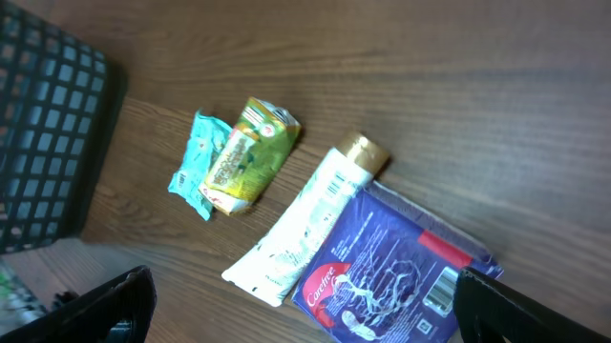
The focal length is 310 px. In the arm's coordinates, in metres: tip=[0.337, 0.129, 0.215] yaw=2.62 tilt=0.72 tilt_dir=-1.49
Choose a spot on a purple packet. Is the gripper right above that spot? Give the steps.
Purple packet: pixel (376, 287)
Going straight down, the gripper lands at: (398, 241)
Error right in the picture ≈ -0.018 m
Error up in the picture ≈ -0.036 m
Picture right, in the arm's axes = (cos(yaw), sin(yaw)) = (cos(2.62), sin(2.62)) = (-0.867, 0.498)
Picture up, in the arm's axes = (-sin(yaw), cos(yaw)) = (-0.498, -0.867)
Move = error right * picture right + error up * picture up = -0.018 * (-0.867, 0.498) + (-0.036) * (-0.498, -0.867) = (0.034, 0.022) m
New position = tip + move = (0.337, 0.129) + (0.034, 0.022) = (0.371, 0.151) m
Length of the move = sqrt(0.034^2 + 0.022^2) = 0.040 m
Lined up (within 0.02 m)? 0.040 >= 0.02, so no
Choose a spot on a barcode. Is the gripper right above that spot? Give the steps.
Barcode: pixel (440, 295)
Going straight down, the gripper lands at: (398, 241)
Error right in the picture ≈ 0.029 m
Error up in the picture ≈ -0.038 m
Picture right, in the arm's axes = (cos(yaw), sin(yaw)) = (cos(2.62), sin(2.62)) = (-0.867, 0.498)
Picture up, in the arm's axes = (-sin(yaw), cos(yaw)) = (-0.498, -0.867)
Move = error right * picture right + error up * picture up = 0.029 * (-0.867, 0.498) + (-0.038) * (-0.498, -0.867) = (-0.006, 0.047) m
New position = tip + move = (0.337, 0.129) + (-0.006, 0.047) = (0.331, 0.176) m
Length of the move = sqrt((-0.006)^2 + 0.047^2) = 0.047 m
Lined up (within 0.02 m)? 0.047 >= 0.02, so no
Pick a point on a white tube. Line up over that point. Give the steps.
White tube: pixel (265, 272)
Going straight down, the gripper lands at: (398, 241)
Error right in the picture ≈ -0.134 m
Error up in the picture ≈ -0.037 m
Picture right, in the arm's axes = (cos(yaw), sin(yaw)) = (cos(2.62), sin(2.62)) = (-0.867, 0.498)
Picture up, in the arm's axes = (-sin(yaw), cos(yaw)) = (-0.498, -0.867)
Move = error right * picture right + error up * picture up = -0.134 * (-0.867, 0.498) + (-0.037) * (-0.498, -0.867) = (0.135, -0.035) m
New position = tip + move = (0.337, 0.129) + (0.135, -0.035) = (0.472, 0.094) m
Length of the move = sqrt(0.135^2 + (-0.035)^2) = 0.139 m
Lined up before moving (within 0.02 m)? 0.139 >= 0.02, so no
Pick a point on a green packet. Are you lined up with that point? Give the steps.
Green packet: pixel (263, 134)
Going straight down, the gripper lands at: (398, 241)
Error right in the picture ≈ -0.133 m
Error up in the picture ≈ 0.103 m
Picture right, in the arm's axes = (cos(yaw), sin(yaw)) = (cos(2.62), sin(2.62)) = (-0.867, 0.498)
Picture up, in the arm's axes = (-sin(yaw), cos(yaw)) = (-0.498, -0.867)
Move = error right * picture right + error up * picture up = -0.133 * (-0.867, 0.498) + 0.103 * (-0.498, -0.867) = (0.064, -0.156) m
New position = tip + move = (0.337, 0.129) + (0.064, -0.156) = (0.401, -0.027) m
Length of the move = sqrt(0.064^2 + (-0.156)^2) = 0.169 m
Lined up (within 0.02 m)? 0.169 >= 0.02, so no
